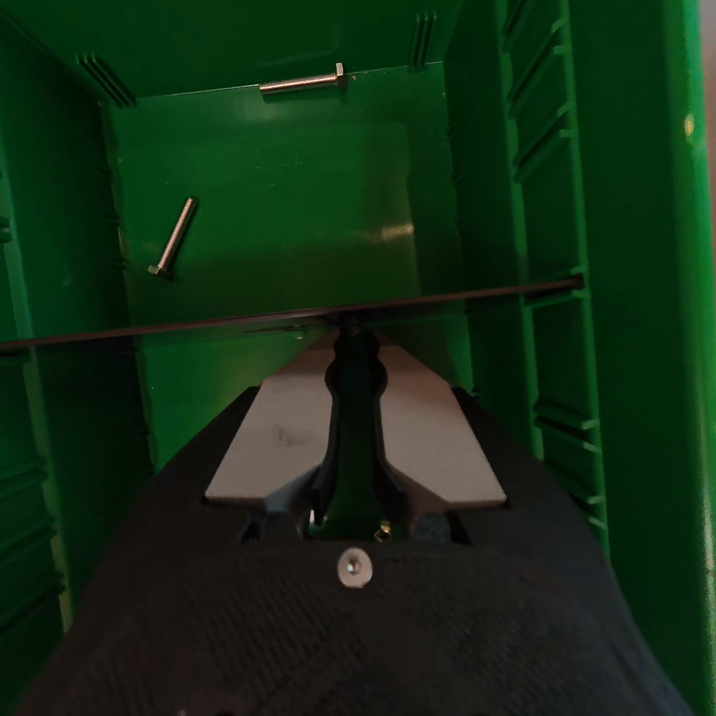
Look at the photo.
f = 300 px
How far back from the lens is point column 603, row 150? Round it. 3 in.
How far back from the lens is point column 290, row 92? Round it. 6 in.
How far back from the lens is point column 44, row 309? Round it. 5 in.
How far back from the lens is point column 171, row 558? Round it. 2 in.
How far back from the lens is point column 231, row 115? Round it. 6 in.
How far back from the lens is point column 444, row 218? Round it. 6 in.
